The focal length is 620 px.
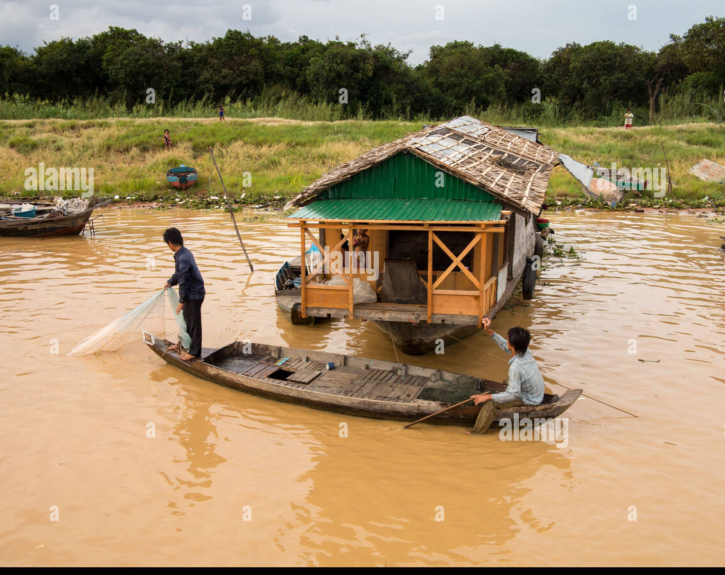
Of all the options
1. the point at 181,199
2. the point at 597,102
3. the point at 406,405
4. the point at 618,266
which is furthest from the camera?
the point at 597,102

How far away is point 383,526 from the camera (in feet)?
17.9

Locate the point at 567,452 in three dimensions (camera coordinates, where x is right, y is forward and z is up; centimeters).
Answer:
(223, 675, -180)

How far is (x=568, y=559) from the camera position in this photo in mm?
5081

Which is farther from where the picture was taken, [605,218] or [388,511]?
[605,218]

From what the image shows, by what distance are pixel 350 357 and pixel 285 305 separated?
246 cm

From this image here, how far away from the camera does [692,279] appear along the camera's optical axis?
1396 cm

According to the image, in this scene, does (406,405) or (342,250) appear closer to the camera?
(406,405)

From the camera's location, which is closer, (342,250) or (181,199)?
(342,250)

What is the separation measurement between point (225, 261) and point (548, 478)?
1124cm

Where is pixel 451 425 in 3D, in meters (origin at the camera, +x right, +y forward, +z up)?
(1.03, 7.18, -1.61)

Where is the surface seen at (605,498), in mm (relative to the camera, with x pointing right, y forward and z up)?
(2306, 5903, -2003)

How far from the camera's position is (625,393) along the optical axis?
813cm

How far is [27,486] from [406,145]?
6.29 m

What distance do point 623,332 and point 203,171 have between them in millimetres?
21228

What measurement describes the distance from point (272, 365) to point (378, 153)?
143 inches

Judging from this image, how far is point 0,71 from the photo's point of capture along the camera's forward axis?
37.7m

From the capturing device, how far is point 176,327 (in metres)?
11.1

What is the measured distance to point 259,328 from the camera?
11.0 metres

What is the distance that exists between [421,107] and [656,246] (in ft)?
80.9

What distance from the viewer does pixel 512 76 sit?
134 feet

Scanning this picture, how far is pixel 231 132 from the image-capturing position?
29.6 meters

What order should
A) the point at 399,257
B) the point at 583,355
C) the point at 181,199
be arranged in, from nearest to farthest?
the point at 583,355 → the point at 399,257 → the point at 181,199
